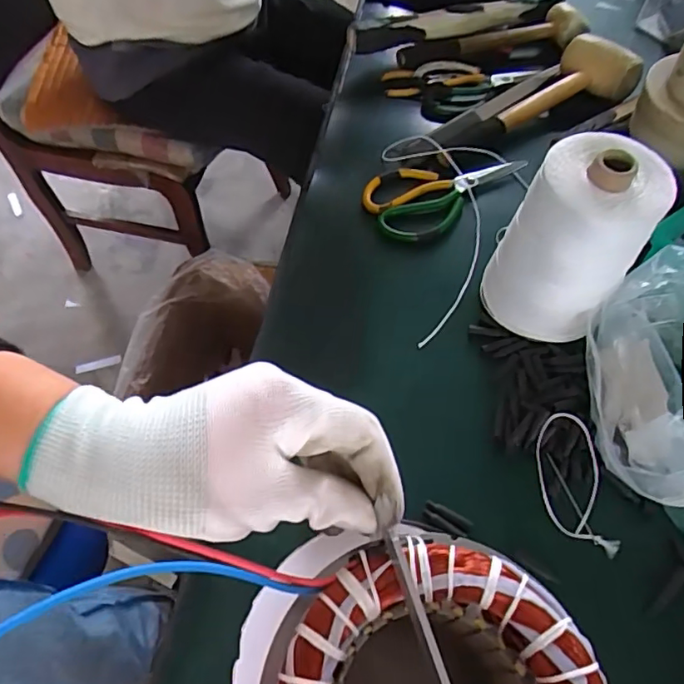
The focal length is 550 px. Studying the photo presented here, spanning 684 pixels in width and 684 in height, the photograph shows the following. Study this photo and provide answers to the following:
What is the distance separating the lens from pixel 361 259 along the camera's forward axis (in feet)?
1.962

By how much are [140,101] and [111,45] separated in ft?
0.334

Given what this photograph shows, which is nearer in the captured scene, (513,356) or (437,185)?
(513,356)

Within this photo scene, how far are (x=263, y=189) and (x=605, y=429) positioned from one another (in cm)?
136.9

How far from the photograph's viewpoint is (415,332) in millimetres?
528

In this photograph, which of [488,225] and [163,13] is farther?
[163,13]

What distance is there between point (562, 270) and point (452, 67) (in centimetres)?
41.3

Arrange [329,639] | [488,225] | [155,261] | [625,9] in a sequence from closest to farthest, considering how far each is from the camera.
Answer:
1. [329,639]
2. [488,225]
3. [625,9]
4. [155,261]

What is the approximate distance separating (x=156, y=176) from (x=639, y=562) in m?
1.027

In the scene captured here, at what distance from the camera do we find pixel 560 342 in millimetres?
507

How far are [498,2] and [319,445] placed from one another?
2.366 feet

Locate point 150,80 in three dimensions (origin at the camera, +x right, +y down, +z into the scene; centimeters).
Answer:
(-32.1, -43.8, 92.1)

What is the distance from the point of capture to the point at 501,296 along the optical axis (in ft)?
1.625

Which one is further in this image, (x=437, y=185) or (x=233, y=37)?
(x=233, y=37)

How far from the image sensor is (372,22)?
2.289ft

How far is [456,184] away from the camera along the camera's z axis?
0.602 meters

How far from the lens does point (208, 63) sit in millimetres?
887

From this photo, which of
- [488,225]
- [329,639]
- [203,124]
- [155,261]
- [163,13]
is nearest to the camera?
[329,639]

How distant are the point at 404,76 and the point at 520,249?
1.198 ft

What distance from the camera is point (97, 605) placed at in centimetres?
65.4

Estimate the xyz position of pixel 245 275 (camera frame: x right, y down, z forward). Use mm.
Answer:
(-167, -116, 954)

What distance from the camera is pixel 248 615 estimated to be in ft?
1.280

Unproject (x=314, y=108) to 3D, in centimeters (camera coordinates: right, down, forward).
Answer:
(-4.5, -38.7, 91.2)
